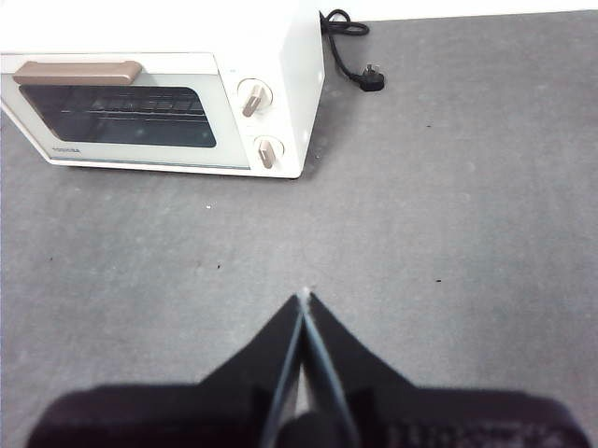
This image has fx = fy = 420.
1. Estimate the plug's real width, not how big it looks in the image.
3.8 centimeters
